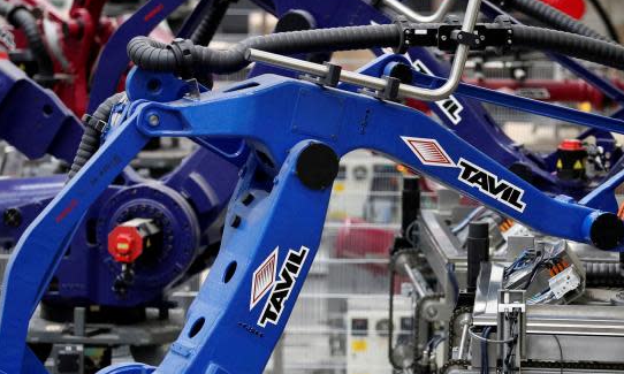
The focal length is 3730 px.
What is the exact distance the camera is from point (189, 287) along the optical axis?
2306 cm

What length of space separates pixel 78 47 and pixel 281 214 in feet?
32.8

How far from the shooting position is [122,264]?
18.5 metres

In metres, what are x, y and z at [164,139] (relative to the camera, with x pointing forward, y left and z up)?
(25.91, 1.03, 0.33)

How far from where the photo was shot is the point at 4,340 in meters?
12.7

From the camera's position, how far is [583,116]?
14770 mm

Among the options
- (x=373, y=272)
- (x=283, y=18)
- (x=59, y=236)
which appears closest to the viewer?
(x=59, y=236)

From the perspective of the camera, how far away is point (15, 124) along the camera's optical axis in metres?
19.3

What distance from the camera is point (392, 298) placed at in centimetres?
1915

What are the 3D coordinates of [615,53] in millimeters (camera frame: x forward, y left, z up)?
(13816, -1125, 495)

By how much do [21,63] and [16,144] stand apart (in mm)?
3145

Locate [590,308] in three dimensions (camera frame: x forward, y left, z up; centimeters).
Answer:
(1311, -98, -43)

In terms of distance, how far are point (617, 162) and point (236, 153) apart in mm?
6159

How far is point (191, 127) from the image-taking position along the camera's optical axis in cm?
1278

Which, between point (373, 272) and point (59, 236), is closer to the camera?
point (59, 236)

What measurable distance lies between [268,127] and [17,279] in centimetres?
101

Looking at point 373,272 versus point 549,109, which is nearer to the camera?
point 549,109

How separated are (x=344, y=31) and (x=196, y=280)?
10.4 m

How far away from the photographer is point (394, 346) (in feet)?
67.7

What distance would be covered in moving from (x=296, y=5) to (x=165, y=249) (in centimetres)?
169

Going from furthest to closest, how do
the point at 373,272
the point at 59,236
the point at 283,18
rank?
the point at 373,272
the point at 283,18
the point at 59,236

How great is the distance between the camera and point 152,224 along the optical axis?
1842 centimetres

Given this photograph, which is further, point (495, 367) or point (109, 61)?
point (109, 61)
